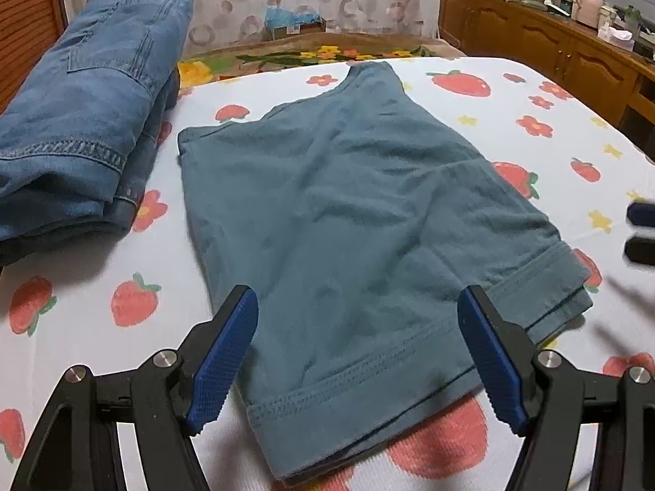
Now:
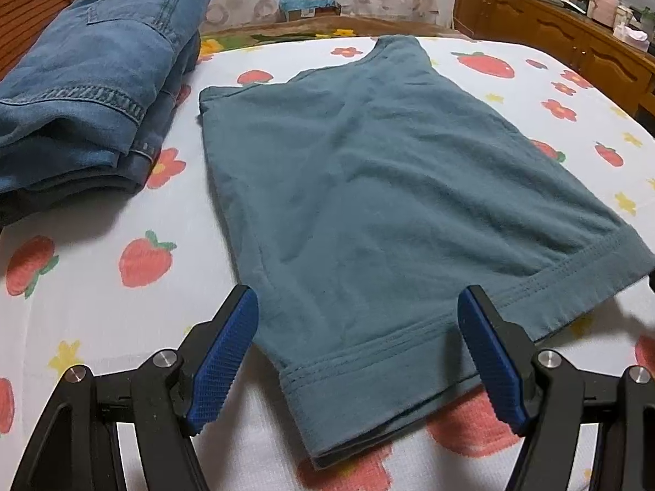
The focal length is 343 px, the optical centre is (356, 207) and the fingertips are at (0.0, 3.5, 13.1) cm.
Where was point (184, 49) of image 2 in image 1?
[161, 91]
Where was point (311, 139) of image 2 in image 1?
[283, 178]
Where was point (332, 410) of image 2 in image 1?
[293, 441]
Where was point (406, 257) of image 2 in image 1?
[366, 297]
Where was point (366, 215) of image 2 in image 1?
[329, 257]
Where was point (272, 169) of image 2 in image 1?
[247, 211]
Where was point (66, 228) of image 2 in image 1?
[61, 269]
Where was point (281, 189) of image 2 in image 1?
[254, 231]
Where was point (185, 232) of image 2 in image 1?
[168, 274]
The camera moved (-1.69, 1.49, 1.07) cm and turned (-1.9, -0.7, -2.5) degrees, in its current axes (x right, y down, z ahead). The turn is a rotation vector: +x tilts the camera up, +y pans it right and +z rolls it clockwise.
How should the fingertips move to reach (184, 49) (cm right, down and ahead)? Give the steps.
In image 1: (161, 91)
Lens distortion: too large to triangulate
Depth by eye ≈ 24.2 cm
Right of the camera ≈ -14.6 cm
Down from the camera ≈ -13.4 cm
Offset = (right, down, depth) - fingertips = (-14.6, -13.4, 24.2) - (0.0, 3.5, 13.1) = (-14.6, -16.9, 11.1) cm
Between the fingers? no
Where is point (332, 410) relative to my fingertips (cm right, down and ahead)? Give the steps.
In image 1: (293, 441)
Lens distortion: too large to triangulate
Depth by eye ≈ 9.8 cm
Right of the camera ≈ -0.8 cm
Down from the camera ≈ 6.6 cm
Offset = (right, down, depth) - fingertips = (-0.8, 6.6, 9.8) - (0.0, 3.5, 13.1) = (-0.8, 3.1, -3.3) cm
Between the fingers? no
